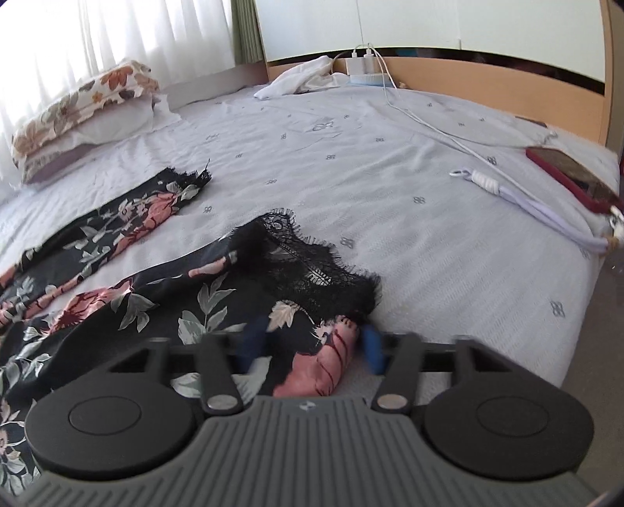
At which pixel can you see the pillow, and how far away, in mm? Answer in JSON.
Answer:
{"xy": [82, 113], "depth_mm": 783}

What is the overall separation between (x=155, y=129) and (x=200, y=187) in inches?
32.86

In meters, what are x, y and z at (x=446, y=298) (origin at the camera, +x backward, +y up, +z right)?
(-0.158, -0.031, 0.082)

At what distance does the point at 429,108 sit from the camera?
1.664ft

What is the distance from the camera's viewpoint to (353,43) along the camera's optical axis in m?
0.817

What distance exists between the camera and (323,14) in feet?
2.755

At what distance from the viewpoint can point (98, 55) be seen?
3.151 feet

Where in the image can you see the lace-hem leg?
(304, 273)

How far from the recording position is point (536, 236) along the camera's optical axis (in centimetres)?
17.9

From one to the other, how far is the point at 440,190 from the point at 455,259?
0.095 m

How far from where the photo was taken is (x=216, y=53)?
4.345 ft

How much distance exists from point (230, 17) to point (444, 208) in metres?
1.728

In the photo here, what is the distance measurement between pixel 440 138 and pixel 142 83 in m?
1.075

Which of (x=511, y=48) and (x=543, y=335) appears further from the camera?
(x=511, y=48)

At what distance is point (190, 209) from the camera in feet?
1.046

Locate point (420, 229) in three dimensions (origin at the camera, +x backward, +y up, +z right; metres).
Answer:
(-0.212, 0.013, 0.086)

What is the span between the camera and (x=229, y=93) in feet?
4.645

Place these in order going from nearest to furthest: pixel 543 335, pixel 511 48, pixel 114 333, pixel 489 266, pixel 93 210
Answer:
pixel 543 335, pixel 114 333, pixel 489 266, pixel 93 210, pixel 511 48

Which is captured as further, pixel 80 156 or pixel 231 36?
pixel 231 36
